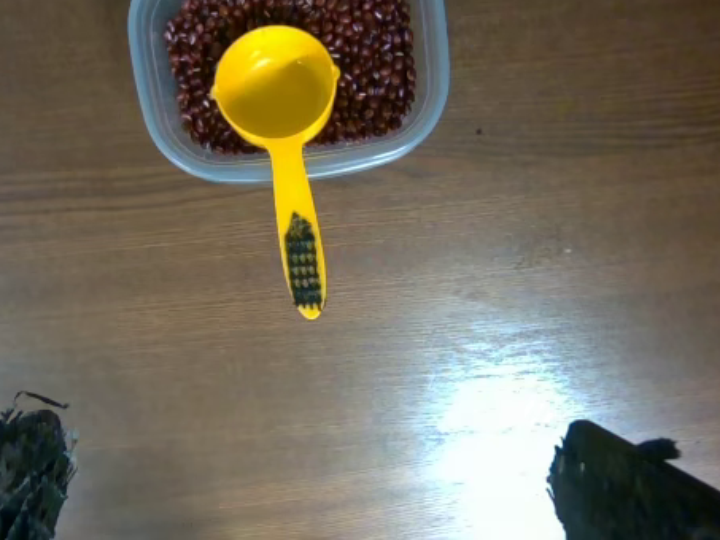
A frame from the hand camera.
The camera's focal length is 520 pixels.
1. how far forward along the approach axis is the yellow scoop near column 277, row 73 relative to the finger tips
Around 8.8 in forward.
2. What move do the gripper fingers need, in their own frame, to reach the bowl near column 337, row 156?
I'd say 0.4 in to the right, 0.1 in up and 8.0 in forward.
3. What is the two-direction offset between the gripper axis and the yellow scoop near column 277, row 73?
Roughly 0.9 in to the left and 1.7 in up.
